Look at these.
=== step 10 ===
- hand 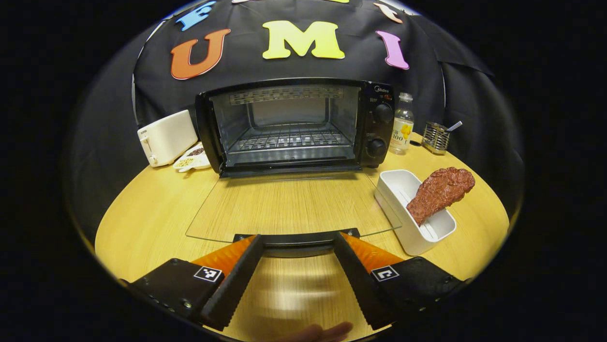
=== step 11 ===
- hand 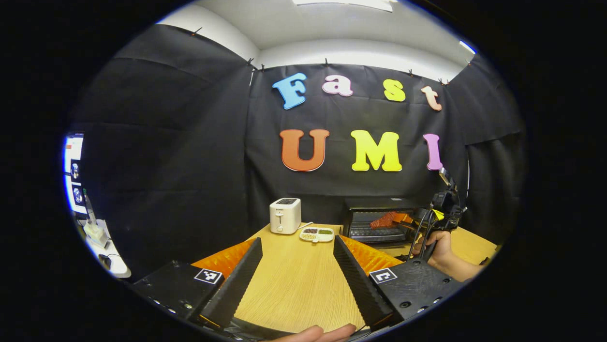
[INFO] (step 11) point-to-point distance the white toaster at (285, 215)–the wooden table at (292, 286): 15 inches.
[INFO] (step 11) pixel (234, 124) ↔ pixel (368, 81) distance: 41 inches.
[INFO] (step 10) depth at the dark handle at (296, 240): 6 inches.
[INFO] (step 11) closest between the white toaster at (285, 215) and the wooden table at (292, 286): The wooden table.
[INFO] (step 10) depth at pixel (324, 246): 6 inches.
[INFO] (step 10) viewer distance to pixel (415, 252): 5 inches.
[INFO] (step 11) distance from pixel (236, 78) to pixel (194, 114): 17 inches.
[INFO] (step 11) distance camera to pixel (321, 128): 38 inches.
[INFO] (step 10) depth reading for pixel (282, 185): 11 inches.
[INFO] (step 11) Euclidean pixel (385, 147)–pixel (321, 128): 17 inches.
